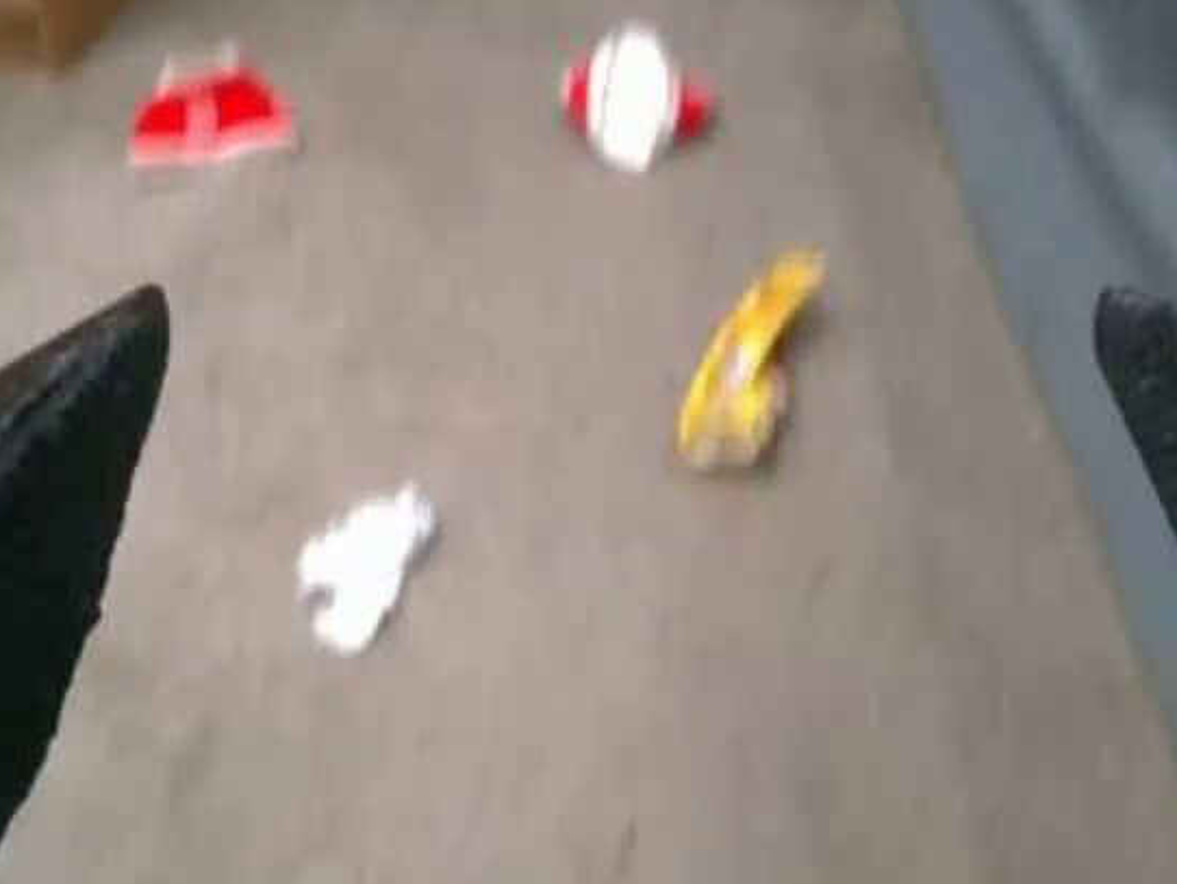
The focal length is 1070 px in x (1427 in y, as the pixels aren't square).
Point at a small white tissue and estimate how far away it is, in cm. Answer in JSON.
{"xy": [350, 567], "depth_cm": 65.0}
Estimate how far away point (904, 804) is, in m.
0.541
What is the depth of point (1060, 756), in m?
0.558
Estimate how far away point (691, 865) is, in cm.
51.9
